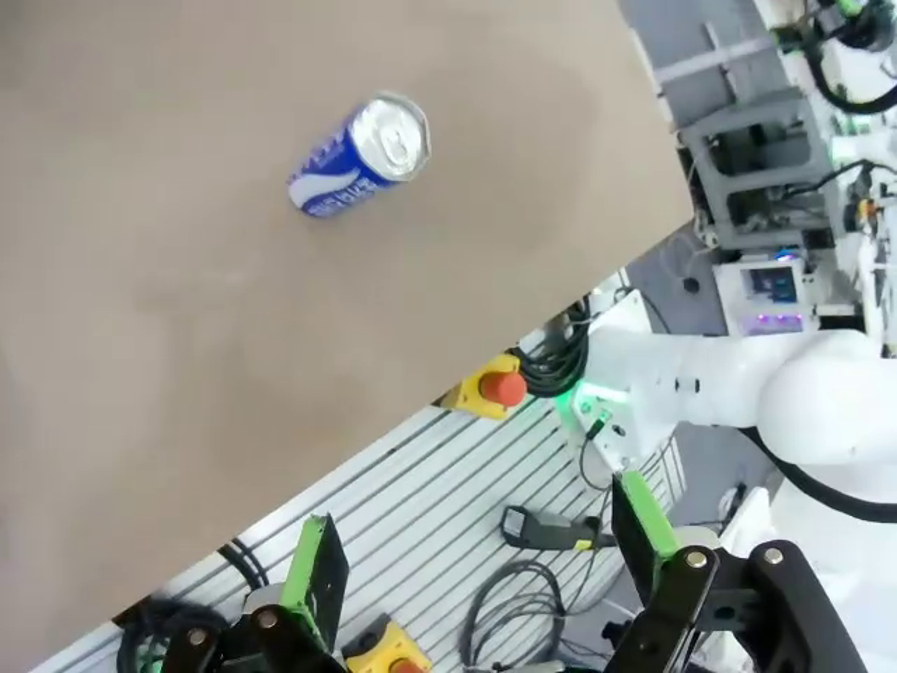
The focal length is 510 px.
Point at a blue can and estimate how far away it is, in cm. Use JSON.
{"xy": [379, 150], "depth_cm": 27.5}
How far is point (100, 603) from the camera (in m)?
0.293
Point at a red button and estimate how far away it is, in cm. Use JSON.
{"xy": [502, 389], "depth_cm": 52.7}
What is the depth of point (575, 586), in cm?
73.5
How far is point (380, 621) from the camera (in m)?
0.557
